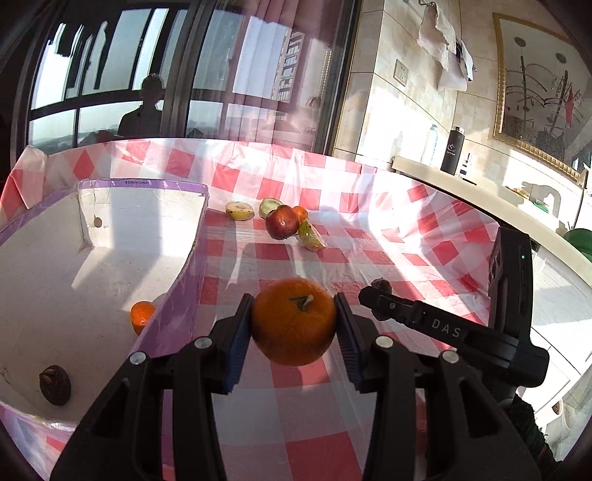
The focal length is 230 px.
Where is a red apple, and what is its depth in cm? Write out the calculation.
Position in the image: (282, 222)
Edges: (268, 232), (296, 214)
Apparent size = √((296 − 268)² + (232 − 214)²) = 33 px
True size ≈ 6.2 cm
Distance = focal length × true size ÷ apparent size = 230 × 6.2 ÷ 33 = 43.2 cm
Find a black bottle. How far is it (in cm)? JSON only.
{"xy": [457, 135], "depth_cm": 62.4}
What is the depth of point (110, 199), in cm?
26.4
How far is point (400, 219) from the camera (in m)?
0.591
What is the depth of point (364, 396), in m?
0.183
